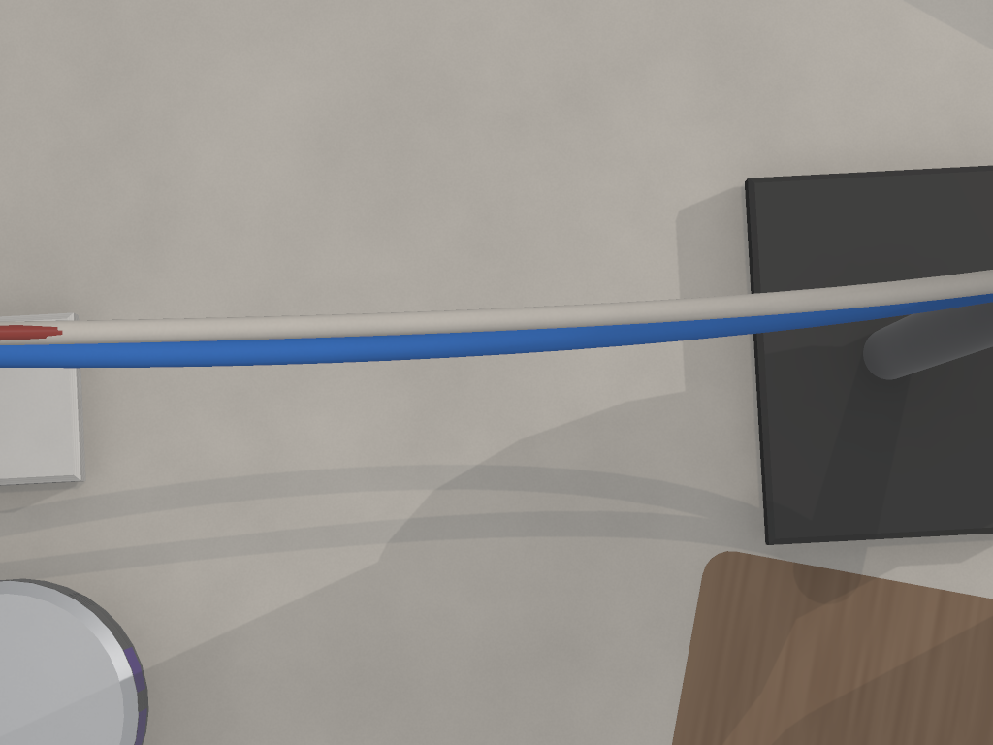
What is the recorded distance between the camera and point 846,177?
88.4cm

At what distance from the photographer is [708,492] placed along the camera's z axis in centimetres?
89.3

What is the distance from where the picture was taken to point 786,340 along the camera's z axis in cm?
88.0

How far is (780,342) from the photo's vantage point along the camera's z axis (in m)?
0.880

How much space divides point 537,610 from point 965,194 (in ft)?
0.650

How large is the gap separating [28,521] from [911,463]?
0.964ft

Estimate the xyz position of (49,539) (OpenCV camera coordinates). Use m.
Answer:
(-0.149, 0.056, 0.891)

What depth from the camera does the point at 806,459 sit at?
878 millimetres

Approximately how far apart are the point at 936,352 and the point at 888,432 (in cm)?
12.3

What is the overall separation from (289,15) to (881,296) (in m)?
0.344

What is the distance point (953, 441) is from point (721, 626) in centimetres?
9.8

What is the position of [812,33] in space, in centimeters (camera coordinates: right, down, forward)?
(10.7, -11.5, 90.1)

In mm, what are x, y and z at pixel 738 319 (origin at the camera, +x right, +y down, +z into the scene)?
(62, -14, 681)

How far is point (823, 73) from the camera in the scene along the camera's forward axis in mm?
900

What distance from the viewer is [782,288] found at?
34.69 inches

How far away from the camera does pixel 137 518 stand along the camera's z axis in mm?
891

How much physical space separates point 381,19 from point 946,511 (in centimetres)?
25.0

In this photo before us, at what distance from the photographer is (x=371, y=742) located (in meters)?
0.888
